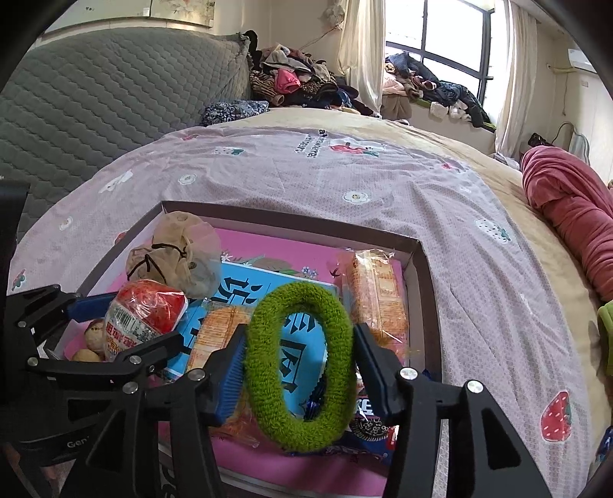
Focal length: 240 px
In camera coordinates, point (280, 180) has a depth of 33.2cm.
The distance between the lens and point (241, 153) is 42.1cm.
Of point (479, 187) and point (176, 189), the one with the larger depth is point (479, 187).
